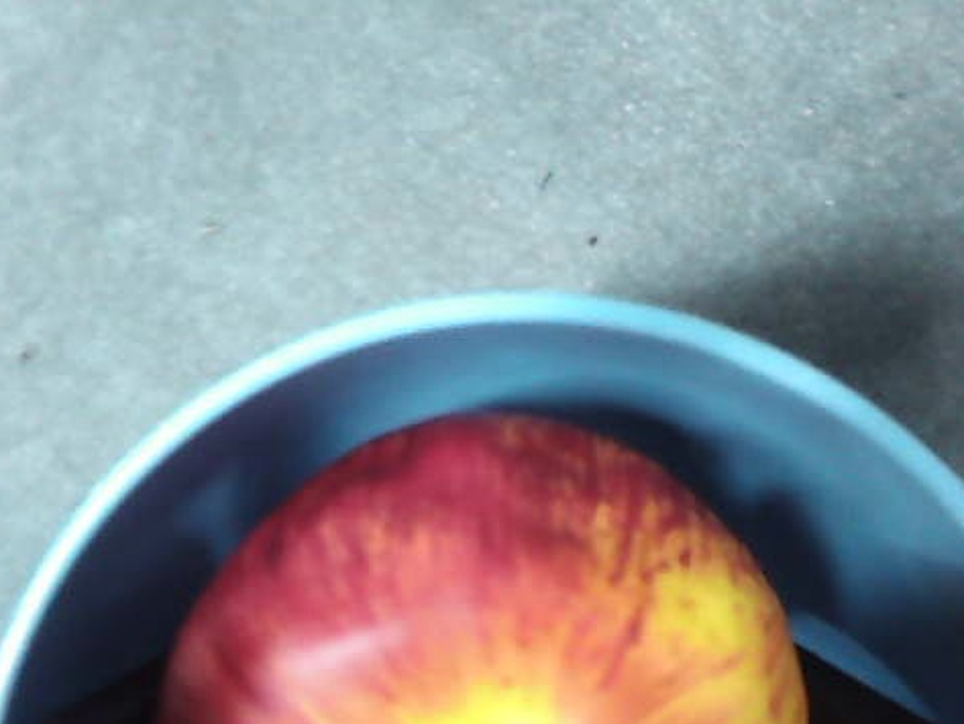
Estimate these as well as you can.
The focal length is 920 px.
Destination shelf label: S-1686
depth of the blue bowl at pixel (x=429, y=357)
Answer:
10.5 centimeters.
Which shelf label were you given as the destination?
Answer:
The destination shelf label is S-1686.
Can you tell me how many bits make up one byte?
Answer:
Eight bits
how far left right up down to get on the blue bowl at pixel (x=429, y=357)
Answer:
0.7 centimeters left; 4.5 centimeters up.
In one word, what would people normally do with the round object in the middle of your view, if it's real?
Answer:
Eating
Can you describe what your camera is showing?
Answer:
A red and yellow apple-like fruit sits inside a round blue container on a speckled grey surface.
